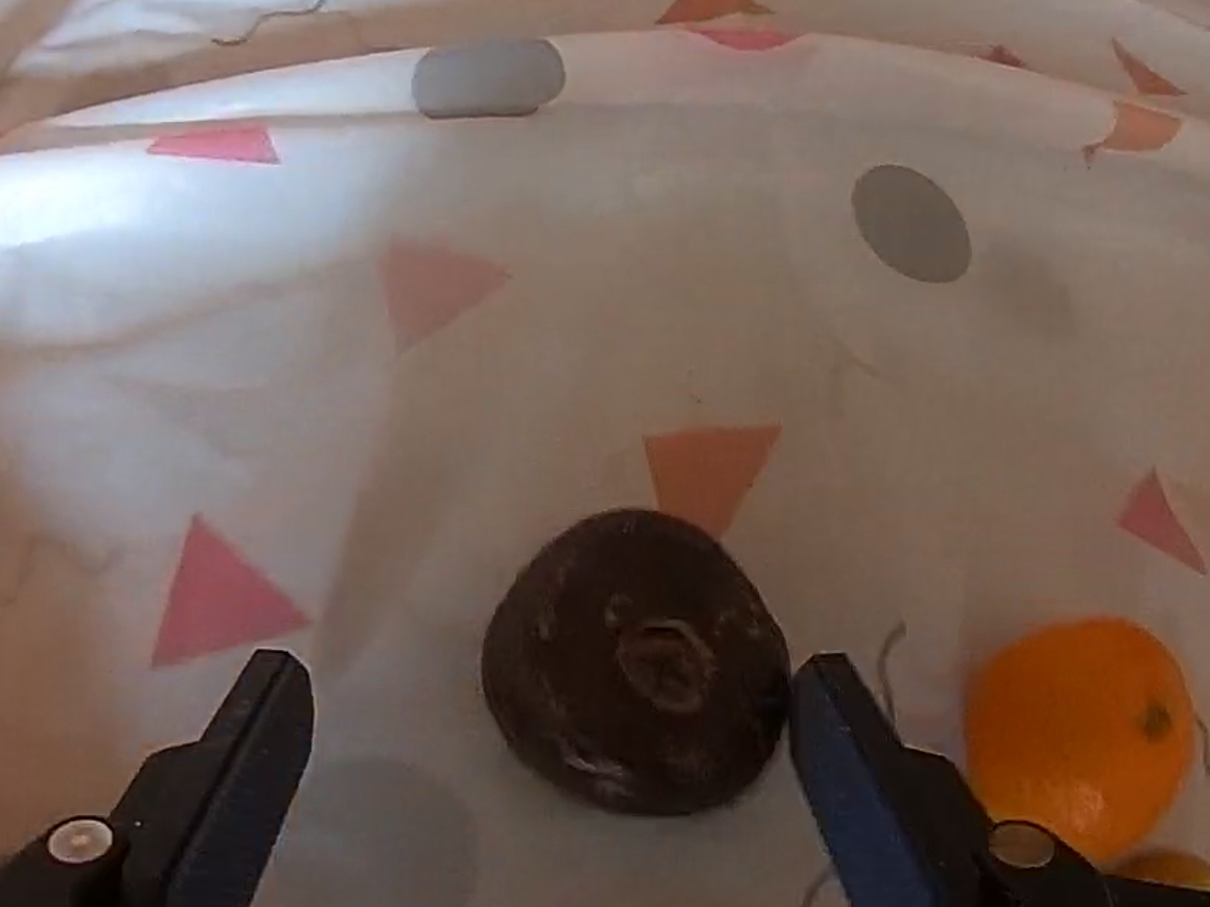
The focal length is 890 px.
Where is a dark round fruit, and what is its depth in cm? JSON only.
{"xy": [636, 672], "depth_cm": 11.1}
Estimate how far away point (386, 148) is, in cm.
16.3
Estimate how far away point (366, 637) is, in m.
0.129
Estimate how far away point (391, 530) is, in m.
0.138
